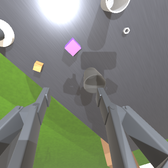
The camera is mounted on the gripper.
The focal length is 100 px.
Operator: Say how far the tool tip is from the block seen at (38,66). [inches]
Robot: 12.8 in in a straight line.
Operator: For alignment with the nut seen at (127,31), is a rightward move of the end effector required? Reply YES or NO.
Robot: YES
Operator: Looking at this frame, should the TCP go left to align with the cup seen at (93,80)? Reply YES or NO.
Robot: NO
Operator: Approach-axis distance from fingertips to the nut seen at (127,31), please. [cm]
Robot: About 31.3 cm, forward only.
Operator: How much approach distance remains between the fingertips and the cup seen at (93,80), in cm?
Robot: The cup seen at (93,80) is 29.5 cm ahead.
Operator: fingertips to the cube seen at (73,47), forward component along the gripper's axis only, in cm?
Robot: That'd be 27.1 cm.
